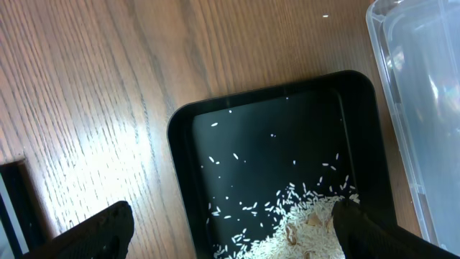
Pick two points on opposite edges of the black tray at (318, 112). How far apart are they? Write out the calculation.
Physical span ≈ 19.1 cm
Edges: (178, 182), (382, 145)
Apparent span = √((382 - 178)² + (182 - 145)²) = 207 px
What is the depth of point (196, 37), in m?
0.230
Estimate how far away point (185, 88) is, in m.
0.232
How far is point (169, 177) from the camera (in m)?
0.234
